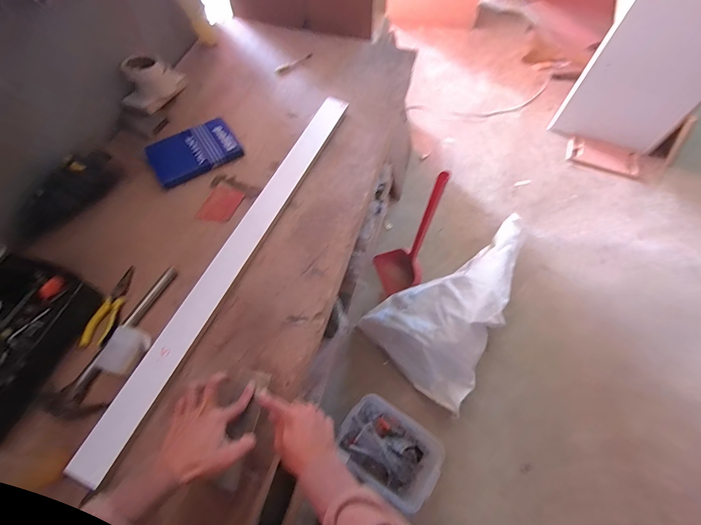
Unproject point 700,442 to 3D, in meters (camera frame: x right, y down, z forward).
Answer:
(1.369, 0.705, 1.321)

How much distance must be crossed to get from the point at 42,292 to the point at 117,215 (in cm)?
22.7

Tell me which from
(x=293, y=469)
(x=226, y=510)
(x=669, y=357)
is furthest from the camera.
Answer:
(x=669, y=357)

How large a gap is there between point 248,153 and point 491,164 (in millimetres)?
1615

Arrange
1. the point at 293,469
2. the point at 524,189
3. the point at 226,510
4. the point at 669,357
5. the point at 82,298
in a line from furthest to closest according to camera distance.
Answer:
the point at 524,189 → the point at 669,357 → the point at 82,298 → the point at 226,510 → the point at 293,469

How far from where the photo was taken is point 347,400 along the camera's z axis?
144.1cm

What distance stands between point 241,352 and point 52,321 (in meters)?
0.34

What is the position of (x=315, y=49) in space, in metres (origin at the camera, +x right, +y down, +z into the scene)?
(-0.116, -0.713, 1.130)

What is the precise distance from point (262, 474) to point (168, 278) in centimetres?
43.3

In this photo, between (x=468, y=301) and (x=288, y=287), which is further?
(x=468, y=301)

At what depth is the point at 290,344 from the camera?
667mm

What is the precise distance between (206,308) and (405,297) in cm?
89.2

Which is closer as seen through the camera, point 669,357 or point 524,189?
point 669,357

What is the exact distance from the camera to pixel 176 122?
0.95 m

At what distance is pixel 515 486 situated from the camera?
1.28 metres

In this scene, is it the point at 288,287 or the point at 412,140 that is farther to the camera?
the point at 412,140

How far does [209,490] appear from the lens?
55.8cm

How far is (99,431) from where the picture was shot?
587 mm

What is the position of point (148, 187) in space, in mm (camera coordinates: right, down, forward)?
(-508, -189, 851)

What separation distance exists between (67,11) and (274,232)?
612 millimetres

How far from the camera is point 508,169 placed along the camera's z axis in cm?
200.1

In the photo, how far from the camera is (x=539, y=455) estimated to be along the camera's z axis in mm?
1314

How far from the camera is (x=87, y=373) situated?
0.64 m
